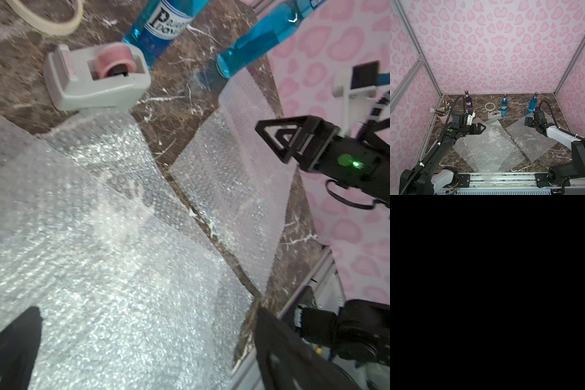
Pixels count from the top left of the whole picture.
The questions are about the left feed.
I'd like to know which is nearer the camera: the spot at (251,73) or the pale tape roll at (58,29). pale tape roll at (58,29)
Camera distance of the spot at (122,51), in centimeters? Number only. 22.5
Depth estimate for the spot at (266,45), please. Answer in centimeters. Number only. 44.0
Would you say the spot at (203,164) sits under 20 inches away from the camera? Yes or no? yes
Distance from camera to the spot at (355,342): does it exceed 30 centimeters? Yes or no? yes
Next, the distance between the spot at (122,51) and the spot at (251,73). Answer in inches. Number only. 17.8
